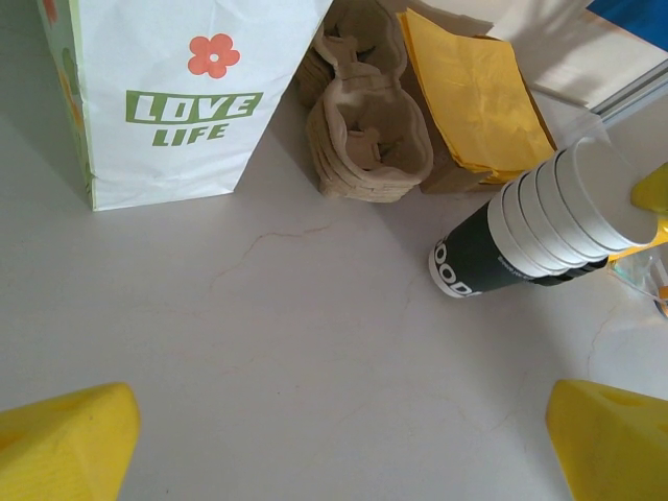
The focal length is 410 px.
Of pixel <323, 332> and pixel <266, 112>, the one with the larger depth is pixel <323, 332>.
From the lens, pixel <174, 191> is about 0.31 m away.
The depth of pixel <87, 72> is 0.19 m.
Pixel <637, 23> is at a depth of 0.62 m.
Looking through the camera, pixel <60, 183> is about 0.30 m away.
